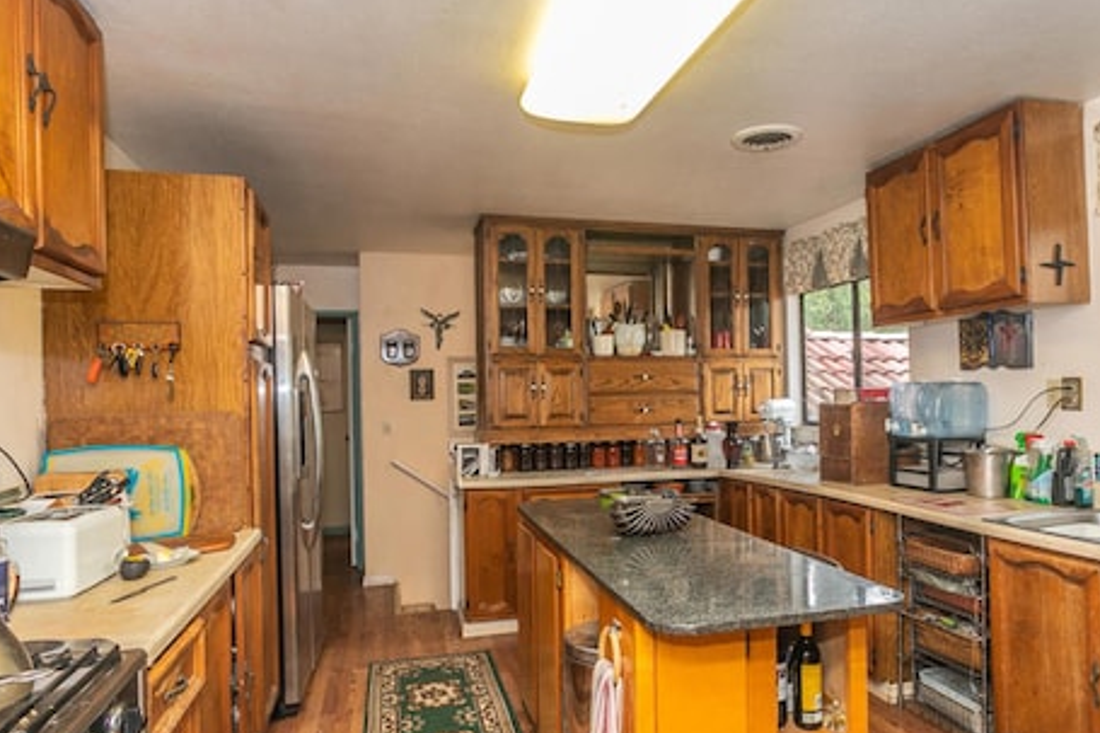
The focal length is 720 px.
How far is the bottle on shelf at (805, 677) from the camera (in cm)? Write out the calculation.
Edge pixels: (805, 624), (808, 730)
Physical size ~ 26.5 cm
Size in pixels = sqrt((808 - 805)**2 + (730 - 624)**2) = 106 px
Depth = focal length * physical size / size in pixels = 720 * 26.5 / 106 = 180.0 cm
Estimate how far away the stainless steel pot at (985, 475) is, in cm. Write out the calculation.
Edge pixels: (988, 444), (988, 499)
Physical size ~ 22.9 cm
Size in pixels = 499 - 444 = 55 px
Depth = focal length * physical size / size in pixels = 720 * 22.9 / 55 = 299.8 cm
